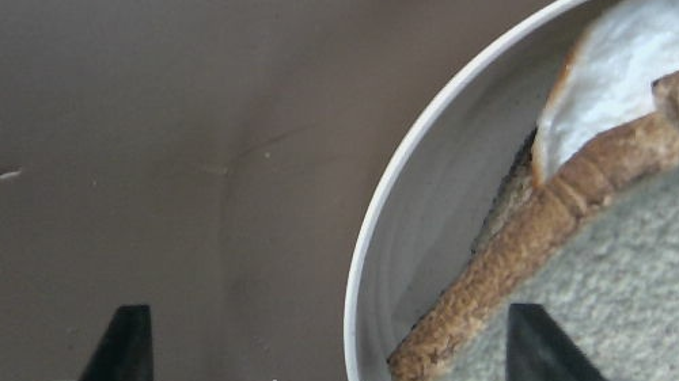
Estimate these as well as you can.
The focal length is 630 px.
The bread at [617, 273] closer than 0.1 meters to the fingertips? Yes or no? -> yes
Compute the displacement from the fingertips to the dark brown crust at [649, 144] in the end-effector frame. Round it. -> 0.08 meters right, 0.05 meters up, 0.00 meters back
